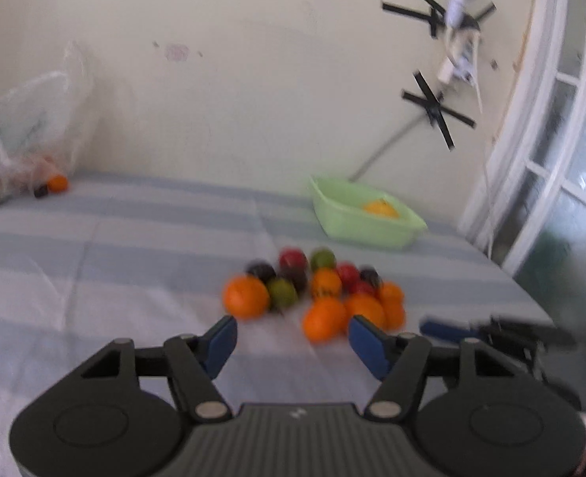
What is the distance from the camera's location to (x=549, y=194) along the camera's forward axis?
460 millimetres

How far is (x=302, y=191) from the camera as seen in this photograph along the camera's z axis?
569 millimetres

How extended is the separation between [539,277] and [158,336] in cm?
73.5

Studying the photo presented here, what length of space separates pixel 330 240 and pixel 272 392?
0.259 meters

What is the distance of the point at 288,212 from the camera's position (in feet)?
1.522

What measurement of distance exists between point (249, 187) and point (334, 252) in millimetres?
234

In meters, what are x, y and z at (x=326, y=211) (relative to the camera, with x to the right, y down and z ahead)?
(0.046, -0.037, 0.407)

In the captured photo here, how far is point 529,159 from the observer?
547 millimetres

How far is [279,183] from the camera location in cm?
54.9

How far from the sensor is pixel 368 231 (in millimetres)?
409

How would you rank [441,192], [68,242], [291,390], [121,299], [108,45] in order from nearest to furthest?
[291,390] < [121,299] < [68,242] < [108,45] < [441,192]

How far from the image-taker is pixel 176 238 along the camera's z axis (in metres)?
0.314

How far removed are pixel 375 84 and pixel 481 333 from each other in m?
0.469

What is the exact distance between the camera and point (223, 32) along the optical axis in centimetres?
37.9

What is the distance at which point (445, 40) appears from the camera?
0.445 m

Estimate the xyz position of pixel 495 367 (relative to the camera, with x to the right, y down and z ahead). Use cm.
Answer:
(6.3, 3.9, 6.8)

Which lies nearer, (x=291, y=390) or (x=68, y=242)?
(x=291, y=390)

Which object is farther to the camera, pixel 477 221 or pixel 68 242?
pixel 477 221

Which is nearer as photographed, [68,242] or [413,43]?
[68,242]

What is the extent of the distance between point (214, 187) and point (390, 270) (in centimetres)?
31.7

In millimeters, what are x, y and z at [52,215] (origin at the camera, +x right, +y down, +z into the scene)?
(-302, -33, 277)

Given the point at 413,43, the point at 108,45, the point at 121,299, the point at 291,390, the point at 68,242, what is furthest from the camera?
the point at 413,43

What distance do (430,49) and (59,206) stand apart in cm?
69.2
